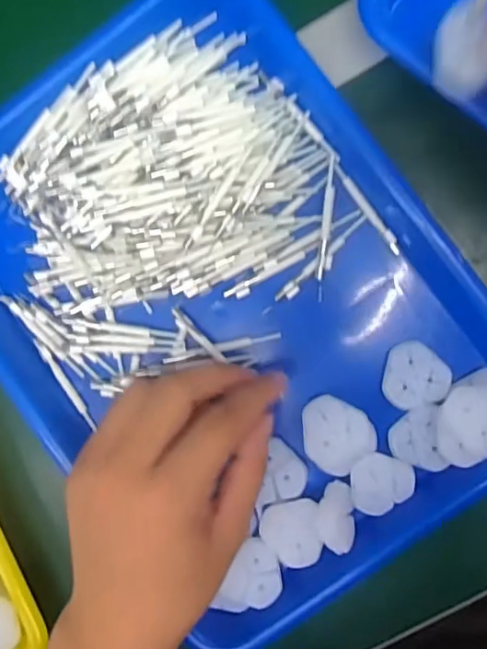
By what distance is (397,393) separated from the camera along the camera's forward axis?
0.337 meters

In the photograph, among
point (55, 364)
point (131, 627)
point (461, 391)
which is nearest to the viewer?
point (131, 627)

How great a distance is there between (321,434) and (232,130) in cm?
17.5

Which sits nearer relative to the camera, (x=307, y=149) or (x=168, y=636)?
(x=168, y=636)

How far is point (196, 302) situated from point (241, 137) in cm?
9.7

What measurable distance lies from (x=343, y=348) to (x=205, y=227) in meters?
0.107

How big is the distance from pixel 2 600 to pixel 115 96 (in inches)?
11.71

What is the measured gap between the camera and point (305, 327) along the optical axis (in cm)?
34.6

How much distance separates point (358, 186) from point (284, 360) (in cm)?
10.9

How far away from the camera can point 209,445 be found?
0.920ft

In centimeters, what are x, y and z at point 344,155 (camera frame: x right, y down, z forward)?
(5.8, -9.7, 33.3)

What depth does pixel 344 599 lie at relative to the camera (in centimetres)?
39.4

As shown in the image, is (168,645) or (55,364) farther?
(55,364)

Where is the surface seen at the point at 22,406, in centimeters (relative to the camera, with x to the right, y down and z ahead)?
(-12.6, 4.6, 33.7)

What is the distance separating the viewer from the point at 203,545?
28.0cm

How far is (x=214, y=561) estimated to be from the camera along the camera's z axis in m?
0.287

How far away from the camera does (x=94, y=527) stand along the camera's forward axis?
0.931 ft

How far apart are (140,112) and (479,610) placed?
0.366 m

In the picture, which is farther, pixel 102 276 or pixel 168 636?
pixel 102 276

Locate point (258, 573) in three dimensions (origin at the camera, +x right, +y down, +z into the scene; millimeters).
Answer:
(8, 139, 337)

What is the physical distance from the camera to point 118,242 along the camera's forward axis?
1.110 ft

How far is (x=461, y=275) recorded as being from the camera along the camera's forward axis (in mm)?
319

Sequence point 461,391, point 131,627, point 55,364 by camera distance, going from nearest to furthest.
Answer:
point 131,627 < point 461,391 < point 55,364
